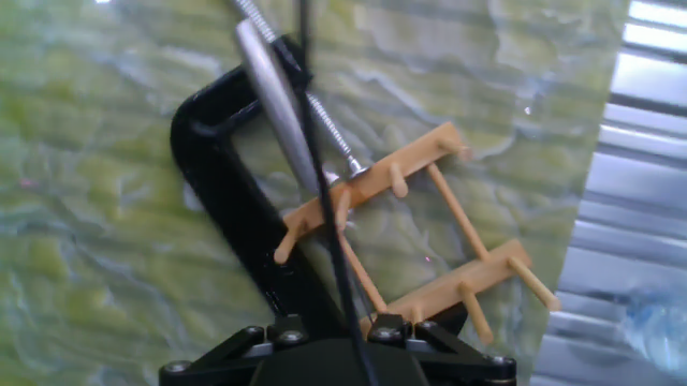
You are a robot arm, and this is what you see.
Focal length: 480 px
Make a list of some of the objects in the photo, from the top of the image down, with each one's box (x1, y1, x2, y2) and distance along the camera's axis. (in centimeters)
1. black C-clamp: [171, 38, 346, 337], 38.9 cm
2. wooden peg rack: [275, 123, 561, 344], 39.2 cm

